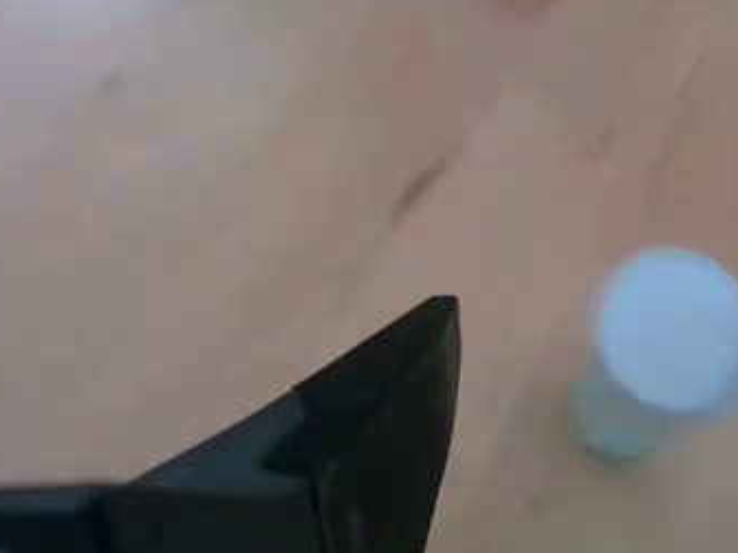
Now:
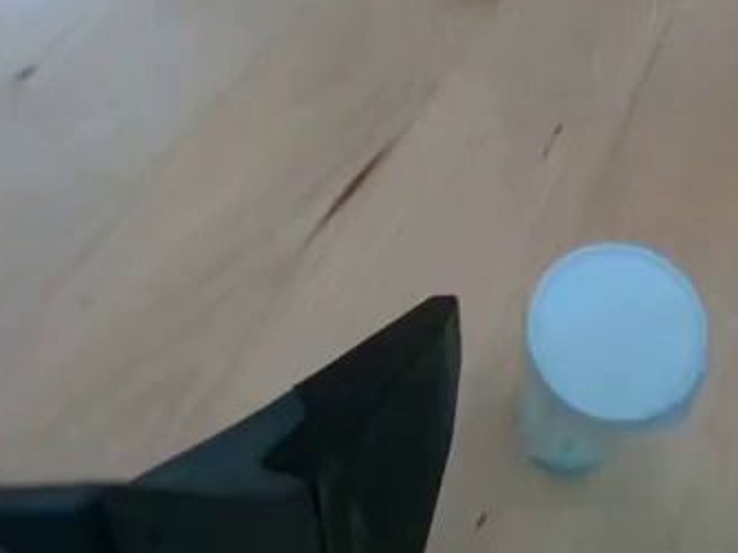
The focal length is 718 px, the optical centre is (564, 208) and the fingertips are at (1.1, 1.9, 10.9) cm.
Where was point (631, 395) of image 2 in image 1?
[683, 386]
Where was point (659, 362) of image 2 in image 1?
[708, 357]
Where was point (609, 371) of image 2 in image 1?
[664, 363]
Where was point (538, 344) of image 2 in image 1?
[605, 341]
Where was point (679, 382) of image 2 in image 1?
[726, 375]
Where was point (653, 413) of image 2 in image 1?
[707, 404]
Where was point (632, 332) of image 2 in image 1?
[688, 330]
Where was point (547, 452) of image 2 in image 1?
[600, 440]
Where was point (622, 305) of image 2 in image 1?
[679, 306]
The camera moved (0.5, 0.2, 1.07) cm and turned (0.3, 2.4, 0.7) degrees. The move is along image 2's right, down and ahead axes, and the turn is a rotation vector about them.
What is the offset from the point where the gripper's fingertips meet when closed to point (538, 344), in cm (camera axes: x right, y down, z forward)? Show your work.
In image 1: (605, 341)
Lens distortion: small
With the camera's turn undone = (605, 341) rotated by (-0.3, -2.4, -0.7) degrees = (577, 344)
Disparity in x = 577 - 538 = 39 px
Pixels from centre = 577 - 564 = 13 px
Depth = (focal length × move right - pixels from centre × move ahead) / disparity = (718 × 0.5 - 13 × 1.07) / 39 = (359 - 13.91) / 39 = 345.09 / 39 = 8.8 cm
Right of the camera = (x - centre x) × depth / focal length = (538 - 564) × 8.8 / 718 = -0.3 cm
Down from the camera = (y - centre y) × depth / focal length = (344 - 208) × 8.8 / 718 = 1.7 cm
From the fingertips = (right, down, depth) - fingertips = (-0.3, 1.7, 8.8) - (1.1, 1.9, 10.9) = (-1.4, -0.2, -2.1) cm
Between the fingers? yes
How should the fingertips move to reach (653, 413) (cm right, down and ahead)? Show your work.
In image 1: (707, 404)
Lens distortion: small
With the camera's turn undone = (707, 404) rotated by (-0.3, -2.4, -0.7) degrees = (679, 405)
Disparity in x = 679 - 653 = 26 px
Pixels from centre = 679 - 564 = 115 px
Depth = (focal length × move right - pixels from centre × move ahead) / disparity = (718 × 0.5 - 115 × 1.07) / 26 = (359 - 123.05) / 26 = 235.95 / 26 = 9.1 cm
Right of the camera = (x - centre x) × depth / focal length = (653 - 564) × 9.1 / 718 = 1.1 cm
Down from the camera = (y - centre y) × depth / focal length = (413 - 208) × 9.1 / 718 = 2.6 cm
From the fingertips = (right, down, depth) - fingertips = (1.1, 2.6, 9.1) - (1.1, 1.9, 10.9) = (0.0, 0.7, -1.8) cm
Between the fingers? yes
